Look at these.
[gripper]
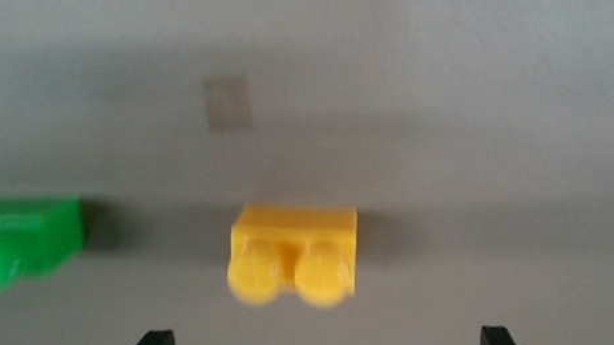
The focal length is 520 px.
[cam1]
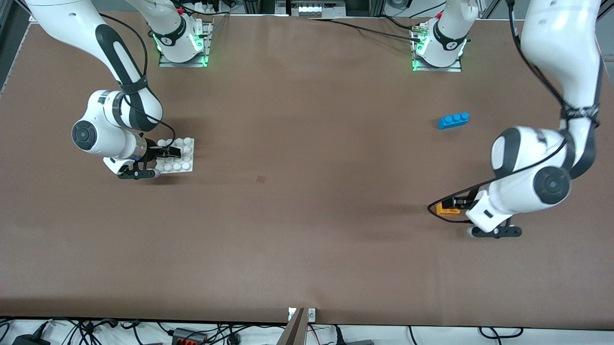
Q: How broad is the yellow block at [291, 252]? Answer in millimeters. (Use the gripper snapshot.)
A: About 63 millimeters, judging by the image.
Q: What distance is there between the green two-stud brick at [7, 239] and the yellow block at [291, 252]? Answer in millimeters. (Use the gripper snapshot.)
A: Around 134 millimeters.
